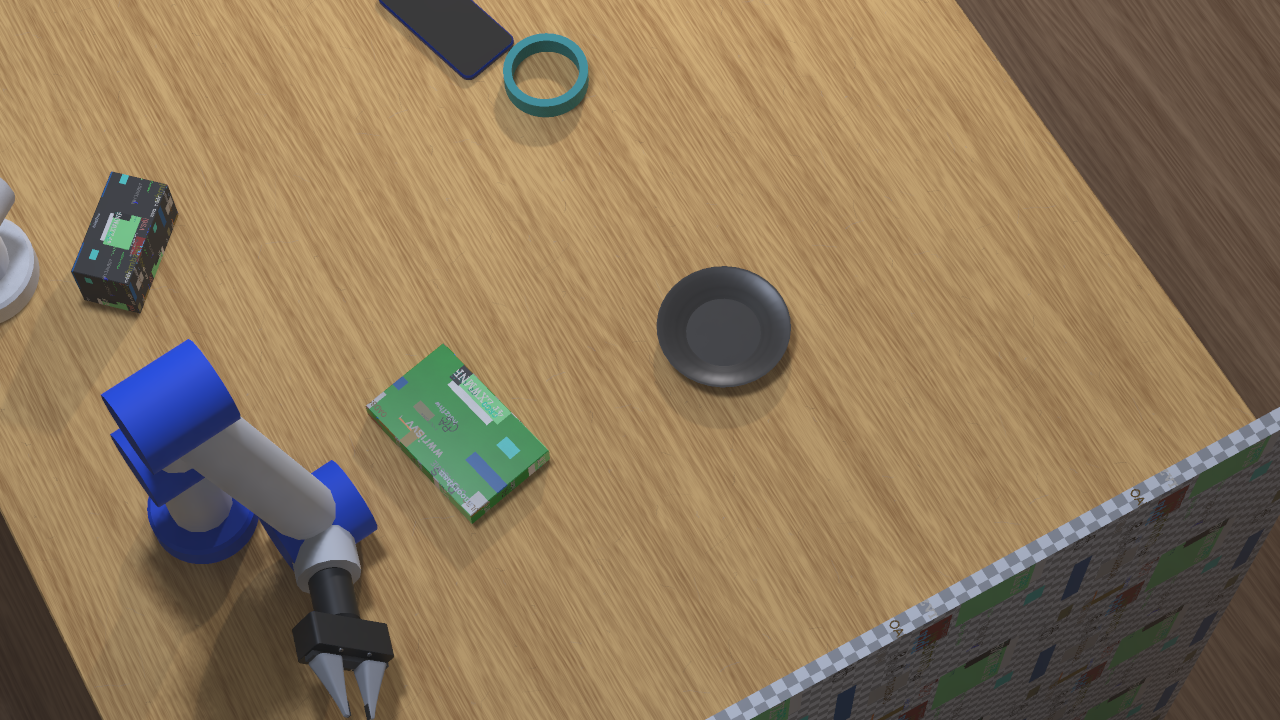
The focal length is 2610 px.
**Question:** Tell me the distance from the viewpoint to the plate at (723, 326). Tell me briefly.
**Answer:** About 2.80 m.

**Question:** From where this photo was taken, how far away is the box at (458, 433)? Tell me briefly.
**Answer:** Roughly 2.73 m.

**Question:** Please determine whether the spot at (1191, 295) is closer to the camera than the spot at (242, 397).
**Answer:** No.

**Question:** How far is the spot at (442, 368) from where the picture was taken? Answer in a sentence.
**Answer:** The depth is 2.76 m.

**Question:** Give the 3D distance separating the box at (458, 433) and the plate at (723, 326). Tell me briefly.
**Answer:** Straight line: 0.31 m.

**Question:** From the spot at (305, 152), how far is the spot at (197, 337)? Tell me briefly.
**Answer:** Somewhere around 0.25 m.

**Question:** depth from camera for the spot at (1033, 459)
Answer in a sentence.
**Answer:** It's roughly 2.73 m from the lens.

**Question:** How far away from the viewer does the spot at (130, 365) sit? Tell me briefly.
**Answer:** Depth: 2.80 m.

